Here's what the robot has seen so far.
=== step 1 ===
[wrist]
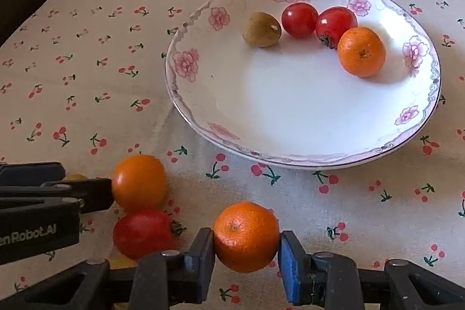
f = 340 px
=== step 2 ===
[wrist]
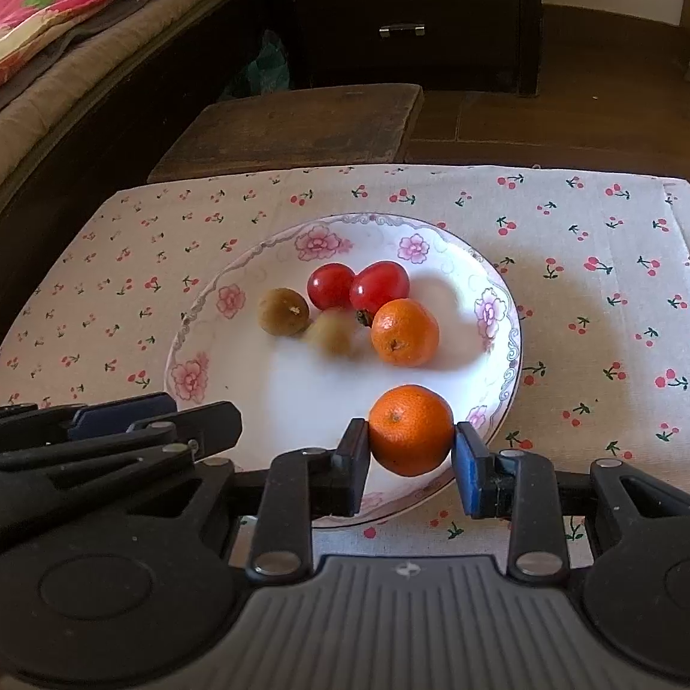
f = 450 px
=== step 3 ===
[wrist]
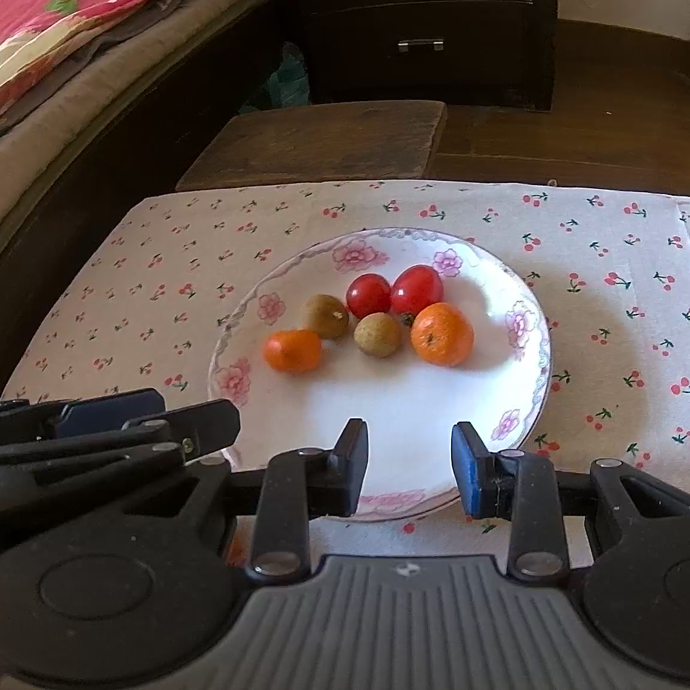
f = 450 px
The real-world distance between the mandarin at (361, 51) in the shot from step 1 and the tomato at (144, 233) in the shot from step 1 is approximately 176 millimeters.
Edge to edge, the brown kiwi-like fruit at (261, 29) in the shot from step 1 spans 27 millimeters.
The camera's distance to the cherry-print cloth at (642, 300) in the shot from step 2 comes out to 243 millimeters.
